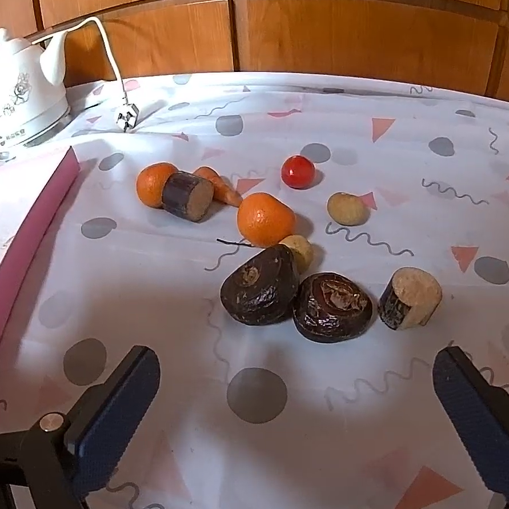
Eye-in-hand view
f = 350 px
Does the round dark brown fruit located at <332, 309> measure wider than 7 centimetres across? (Y/N)
Answer:
N
Say the depth of the red cherry tomato. Round it. Spell it out.
Answer:
Twenty-nine centimetres
How far is the round dark brown fruit located at <332, 309> from where the picture was taken? Round it. Spell it out.
Answer:
Eighteen centimetres
